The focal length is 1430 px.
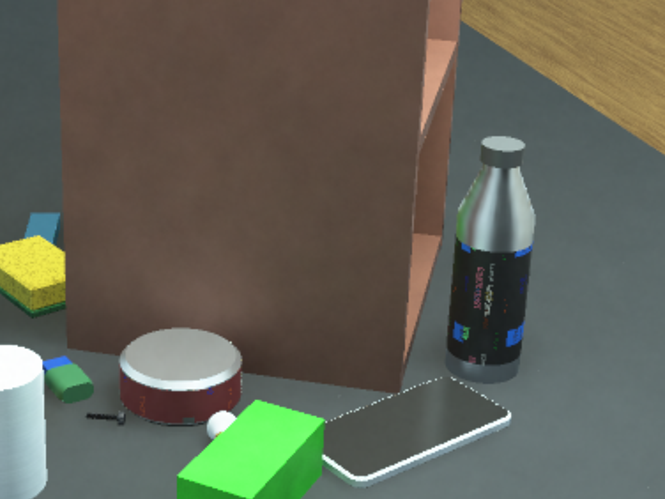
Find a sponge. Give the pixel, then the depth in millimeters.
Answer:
(29,275), 1114 millimeters

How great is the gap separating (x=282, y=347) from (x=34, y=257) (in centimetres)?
24.2

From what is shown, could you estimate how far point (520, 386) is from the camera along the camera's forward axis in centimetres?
104.7

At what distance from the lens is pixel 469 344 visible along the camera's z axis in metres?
1.038

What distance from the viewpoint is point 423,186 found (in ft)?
4.061

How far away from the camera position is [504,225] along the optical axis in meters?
0.997

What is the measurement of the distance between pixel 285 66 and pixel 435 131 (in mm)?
297

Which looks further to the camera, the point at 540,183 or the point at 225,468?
the point at 540,183

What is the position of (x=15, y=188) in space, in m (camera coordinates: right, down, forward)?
(-0.301, -0.058, 1.344)

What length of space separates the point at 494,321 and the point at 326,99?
0.207 metres

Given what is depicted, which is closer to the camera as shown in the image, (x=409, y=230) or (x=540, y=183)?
(x=409, y=230)

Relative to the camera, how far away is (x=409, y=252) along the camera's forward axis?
0.982 metres

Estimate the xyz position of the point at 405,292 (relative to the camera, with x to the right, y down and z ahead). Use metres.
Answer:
(0.051, 0.030, 0.995)

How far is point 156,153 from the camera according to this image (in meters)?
0.987

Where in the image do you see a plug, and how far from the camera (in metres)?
(66,381), 0.991 metres

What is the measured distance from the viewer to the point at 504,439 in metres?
0.979

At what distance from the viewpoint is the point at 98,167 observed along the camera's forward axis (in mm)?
1000

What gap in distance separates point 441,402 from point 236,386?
5.65 inches
